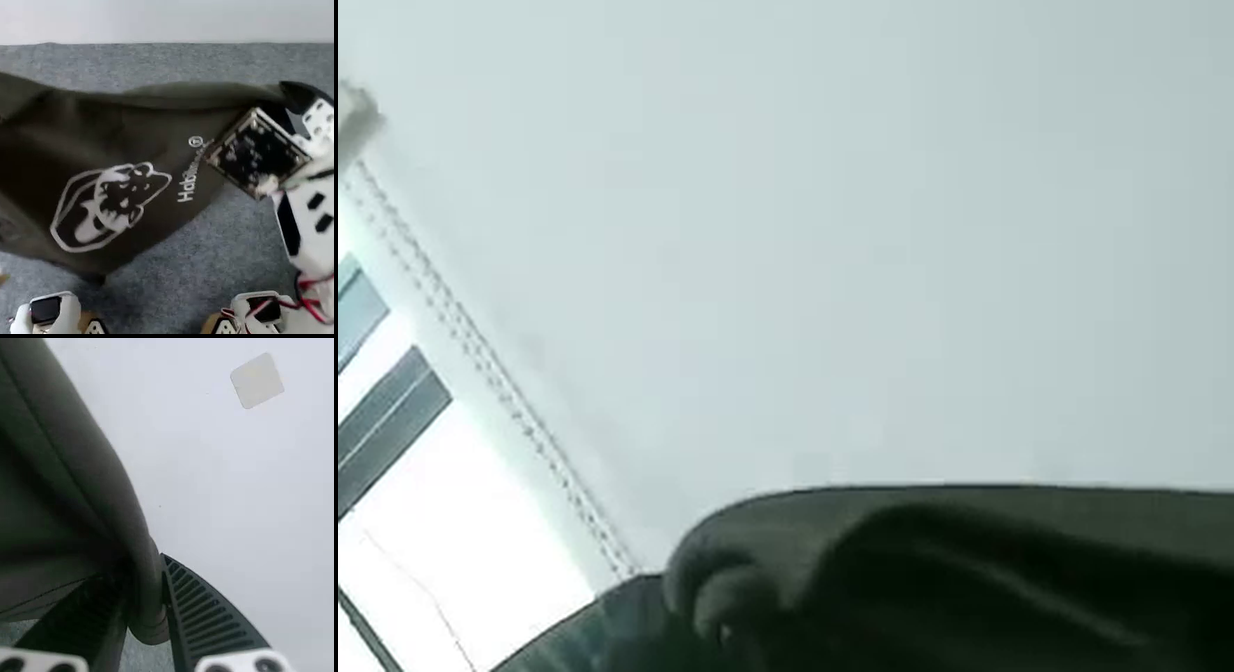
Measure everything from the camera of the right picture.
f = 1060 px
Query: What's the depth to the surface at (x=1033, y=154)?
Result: Along the camera's viewing axis, the surface at (x=1033, y=154) is 0.545 m out.
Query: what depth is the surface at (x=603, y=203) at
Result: The photo places the surface at (x=603, y=203) at a depth of 0.644 m.
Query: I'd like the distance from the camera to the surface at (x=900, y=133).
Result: The distance between the lens and the surface at (x=900, y=133) is 0.569 m.
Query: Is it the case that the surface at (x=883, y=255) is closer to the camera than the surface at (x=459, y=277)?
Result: Yes
